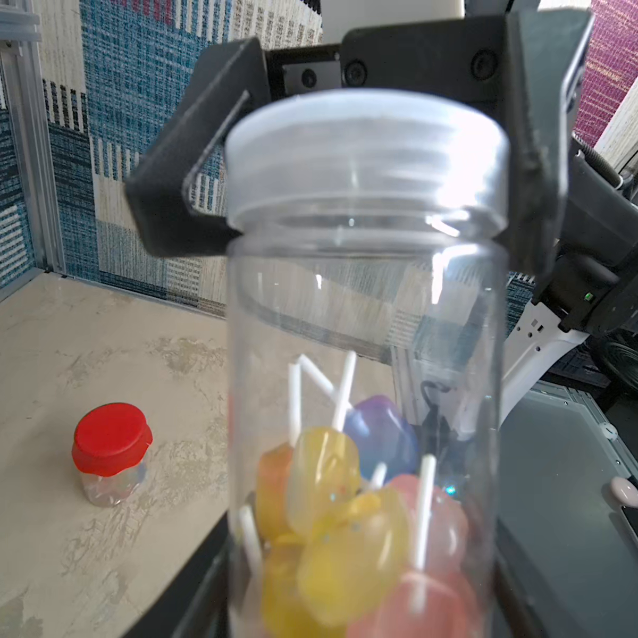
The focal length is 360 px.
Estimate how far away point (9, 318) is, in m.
0.56
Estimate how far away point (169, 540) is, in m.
0.41
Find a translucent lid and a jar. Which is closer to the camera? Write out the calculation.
Translucent lid: pixel (393, 134), depth ≈ 5.4 cm
Jar: pixel (113, 437), depth ≈ 37.9 cm
Compare the depths: 5.4 < 37.9
Closer to the camera: translucent lid
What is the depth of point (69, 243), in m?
0.69
